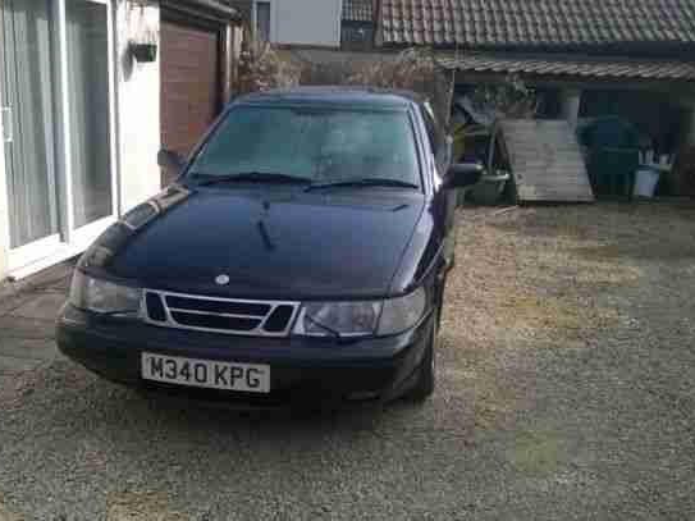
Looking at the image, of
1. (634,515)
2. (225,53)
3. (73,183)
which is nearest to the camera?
(634,515)

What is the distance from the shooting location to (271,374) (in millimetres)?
2883

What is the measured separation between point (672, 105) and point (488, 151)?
4.14 m

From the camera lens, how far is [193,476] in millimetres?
2992

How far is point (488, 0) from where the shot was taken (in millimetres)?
15970

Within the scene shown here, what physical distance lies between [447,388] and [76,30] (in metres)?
4.54

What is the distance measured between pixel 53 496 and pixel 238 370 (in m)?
0.88

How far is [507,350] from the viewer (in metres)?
4.71

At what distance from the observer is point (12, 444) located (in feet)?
10.4

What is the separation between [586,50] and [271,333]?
1314 centimetres

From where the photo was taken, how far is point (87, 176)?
6.62 m

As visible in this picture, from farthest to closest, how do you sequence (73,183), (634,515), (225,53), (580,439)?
(225,53) → (73,183) → (580,439) → (634,515)

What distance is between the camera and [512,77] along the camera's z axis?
1141 cm

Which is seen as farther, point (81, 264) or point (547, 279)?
point (547, 279)

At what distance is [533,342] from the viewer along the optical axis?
488 centimetres

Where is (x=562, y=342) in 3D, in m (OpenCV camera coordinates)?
(1.43, 0.55, 4.91)

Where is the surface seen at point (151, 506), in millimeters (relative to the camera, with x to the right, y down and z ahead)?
(-766, 962, 2779)

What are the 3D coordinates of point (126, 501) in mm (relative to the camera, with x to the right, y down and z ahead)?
(-874, 950, 2798)

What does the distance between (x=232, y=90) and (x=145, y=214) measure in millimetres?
8182

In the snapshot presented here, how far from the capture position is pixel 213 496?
2.86 m

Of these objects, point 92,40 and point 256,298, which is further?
point 92,40

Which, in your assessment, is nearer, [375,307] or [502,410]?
[375,307]

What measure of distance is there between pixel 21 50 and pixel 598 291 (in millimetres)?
5072
